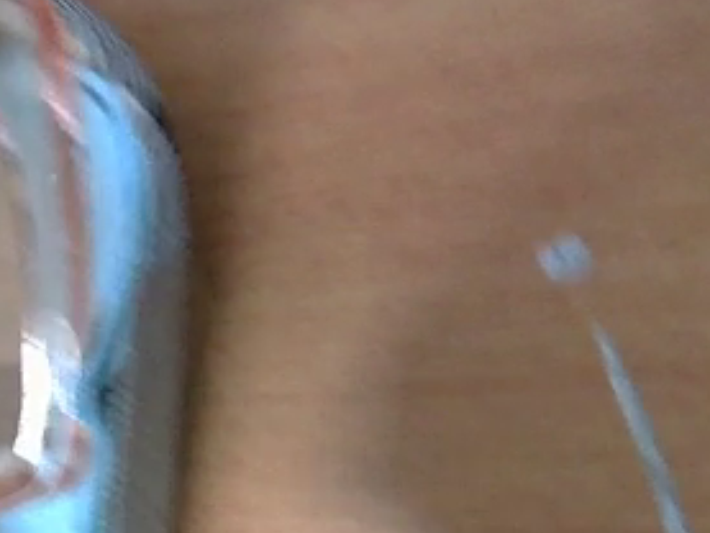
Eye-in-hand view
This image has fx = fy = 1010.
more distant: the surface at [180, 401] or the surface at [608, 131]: surface at [180, 401]
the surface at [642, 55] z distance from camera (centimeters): 8.9
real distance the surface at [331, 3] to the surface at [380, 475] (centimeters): 4.9
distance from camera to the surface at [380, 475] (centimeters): 10.7
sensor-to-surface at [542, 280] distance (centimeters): 9.6
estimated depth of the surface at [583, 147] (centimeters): 9.2
